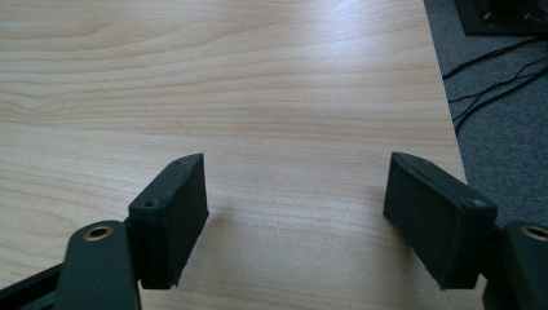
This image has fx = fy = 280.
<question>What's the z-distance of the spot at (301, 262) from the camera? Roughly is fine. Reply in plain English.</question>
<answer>The spot at (301, 262) lies at roughly 0.10 m from the camera.</answer>
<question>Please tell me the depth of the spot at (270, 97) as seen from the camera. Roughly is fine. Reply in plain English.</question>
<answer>In camera coordinates, the spot at (270, 97) has a depth of 0.14 m.</answer>
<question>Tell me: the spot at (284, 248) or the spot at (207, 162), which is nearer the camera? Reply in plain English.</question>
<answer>For the spot at (284, 248) versus the spot at (207, 162), closer to the camera is the spot at (284, 248).</answer>
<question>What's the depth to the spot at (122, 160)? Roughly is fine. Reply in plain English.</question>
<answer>The z-distance from the camera to the spot at (122, 160) is 0.13 m.</answer>
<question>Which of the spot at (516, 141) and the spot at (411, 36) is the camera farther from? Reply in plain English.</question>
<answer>Of the spot at (516, 141) and the spot at (411, 36), the one sitting further away is the spot at (516, 141).</answer>
